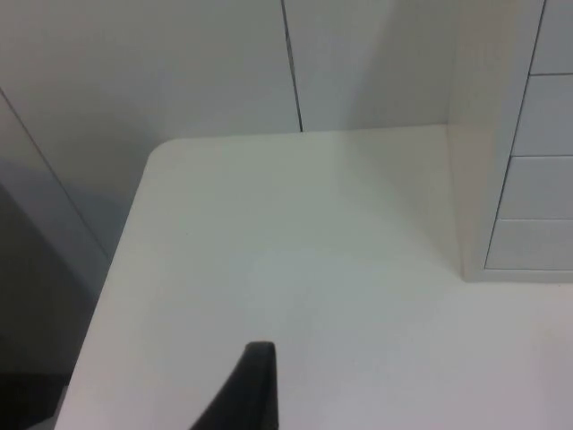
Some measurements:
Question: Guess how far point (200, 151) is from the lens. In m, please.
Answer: 0.76 m

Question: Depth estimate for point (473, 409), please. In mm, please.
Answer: 479 mm

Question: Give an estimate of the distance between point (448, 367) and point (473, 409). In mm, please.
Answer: 43 mm

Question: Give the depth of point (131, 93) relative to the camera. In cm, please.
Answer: 73 cm

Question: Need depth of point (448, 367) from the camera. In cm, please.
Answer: 51 cm

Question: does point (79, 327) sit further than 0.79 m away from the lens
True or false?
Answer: true

